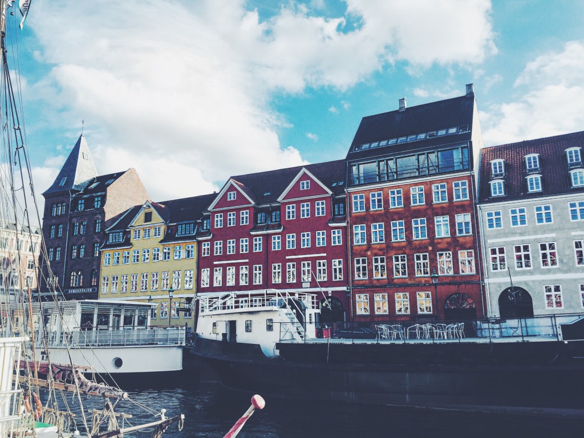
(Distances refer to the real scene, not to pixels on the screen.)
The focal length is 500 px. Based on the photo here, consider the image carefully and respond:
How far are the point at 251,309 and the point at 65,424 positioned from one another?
1371 cm

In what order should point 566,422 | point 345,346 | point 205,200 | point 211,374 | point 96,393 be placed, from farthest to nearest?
1. point 205,200
2. point 211,374
3. point 345,346
4. point 566,422
5. point 96,393

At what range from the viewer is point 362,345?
27234 millimetres

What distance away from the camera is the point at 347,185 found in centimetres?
4316

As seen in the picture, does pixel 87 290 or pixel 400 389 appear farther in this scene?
pixel 87 290

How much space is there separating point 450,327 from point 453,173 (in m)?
15.7

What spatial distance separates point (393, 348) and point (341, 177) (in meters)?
23.3

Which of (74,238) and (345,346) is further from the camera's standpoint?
(74,238)

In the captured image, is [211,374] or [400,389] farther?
[211,374]

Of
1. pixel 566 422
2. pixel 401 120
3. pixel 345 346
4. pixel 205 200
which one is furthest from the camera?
pixel 205 200

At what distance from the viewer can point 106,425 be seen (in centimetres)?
2317

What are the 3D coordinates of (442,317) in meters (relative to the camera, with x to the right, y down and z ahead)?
(11.18, 7.29, 37.16)

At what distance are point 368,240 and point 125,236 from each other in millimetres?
29448

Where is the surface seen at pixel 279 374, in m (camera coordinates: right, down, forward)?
(-0.71, 9.00, 29.03)

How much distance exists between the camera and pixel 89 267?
5803 centimetres

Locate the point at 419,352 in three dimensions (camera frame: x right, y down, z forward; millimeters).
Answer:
(6626, 6952, 26062)

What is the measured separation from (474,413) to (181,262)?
34.7 m

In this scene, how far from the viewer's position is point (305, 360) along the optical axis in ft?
94.1

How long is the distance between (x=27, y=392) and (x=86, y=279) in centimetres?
4257

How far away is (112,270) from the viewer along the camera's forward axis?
5666 cm

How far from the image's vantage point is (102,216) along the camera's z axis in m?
58.0

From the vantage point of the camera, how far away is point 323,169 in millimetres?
49562

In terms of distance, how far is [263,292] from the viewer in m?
45.3
